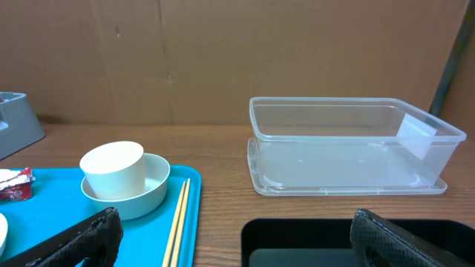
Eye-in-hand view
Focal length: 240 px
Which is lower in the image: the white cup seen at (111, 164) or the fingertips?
The fingertips.
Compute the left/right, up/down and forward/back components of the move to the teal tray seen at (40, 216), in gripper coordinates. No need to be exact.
Left by 0.28 meters, down by 0.18 meters, forward by 0.19 meters.
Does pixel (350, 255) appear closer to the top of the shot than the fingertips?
No.
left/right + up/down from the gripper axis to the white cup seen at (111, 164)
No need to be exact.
Left by 0.16 meters, down by 0.10 meters.
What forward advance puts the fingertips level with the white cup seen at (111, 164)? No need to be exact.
0.19 meters.
